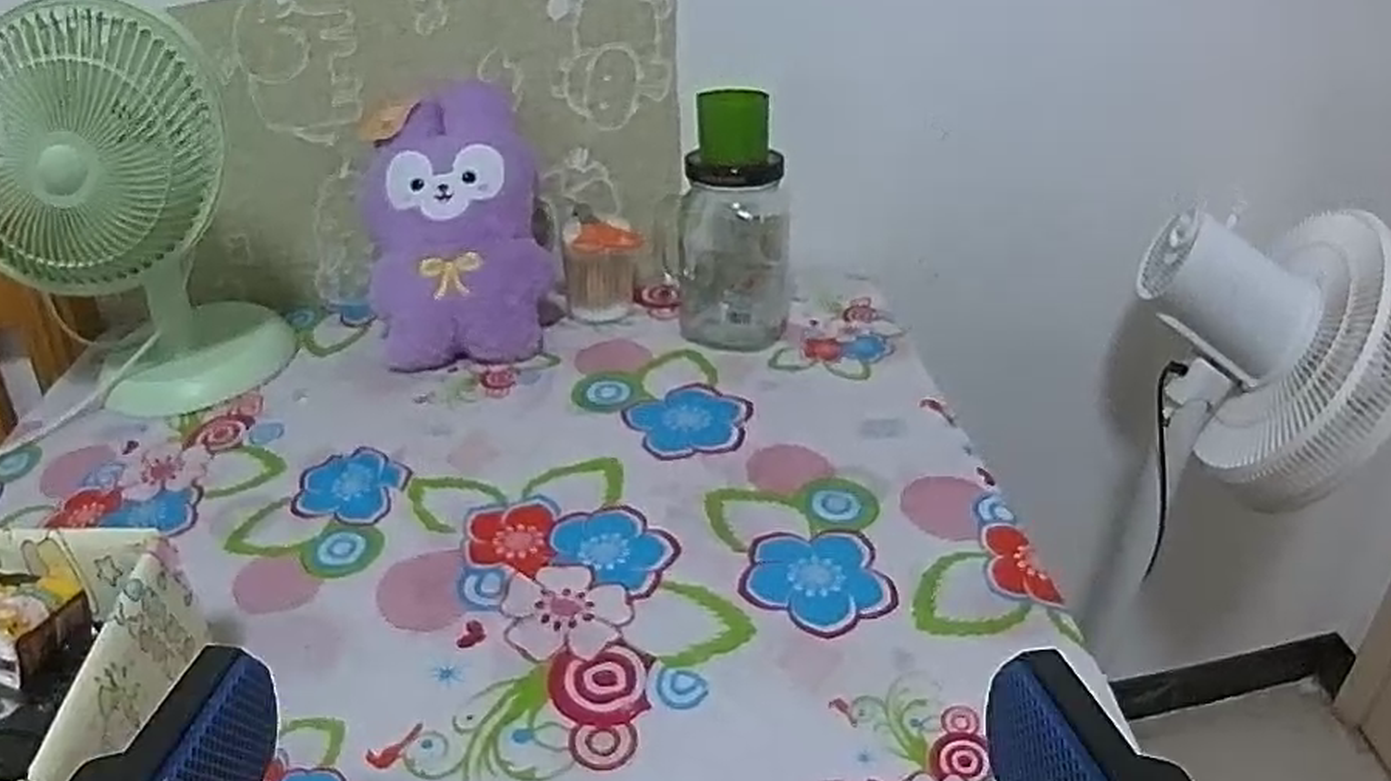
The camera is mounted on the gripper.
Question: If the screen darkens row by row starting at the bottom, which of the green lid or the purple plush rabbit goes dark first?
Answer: the purple plush rabbit

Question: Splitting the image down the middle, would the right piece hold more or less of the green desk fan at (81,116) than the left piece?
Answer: less

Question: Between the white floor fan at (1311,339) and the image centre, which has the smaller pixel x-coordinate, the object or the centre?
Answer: the centre

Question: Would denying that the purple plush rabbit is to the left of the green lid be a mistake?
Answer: yes

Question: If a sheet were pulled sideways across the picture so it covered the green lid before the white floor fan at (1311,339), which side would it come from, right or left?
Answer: left

